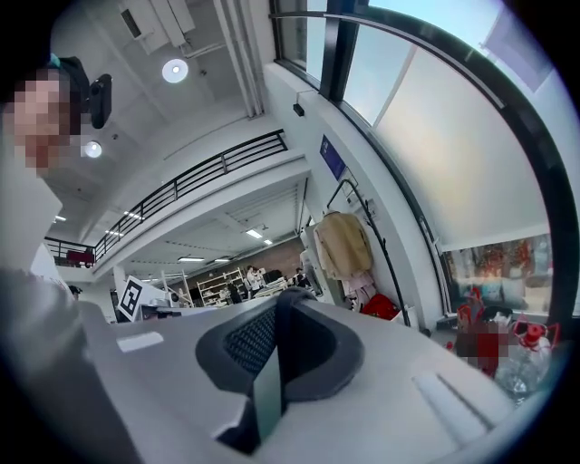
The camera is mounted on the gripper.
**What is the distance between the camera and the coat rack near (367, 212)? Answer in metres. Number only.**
0.907

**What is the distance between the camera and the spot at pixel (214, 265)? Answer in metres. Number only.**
6.076

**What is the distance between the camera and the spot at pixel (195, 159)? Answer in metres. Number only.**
2.752

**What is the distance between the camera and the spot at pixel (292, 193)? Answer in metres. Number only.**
3.529

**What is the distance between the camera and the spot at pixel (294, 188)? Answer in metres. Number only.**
3.309

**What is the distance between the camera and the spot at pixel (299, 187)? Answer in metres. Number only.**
3.202

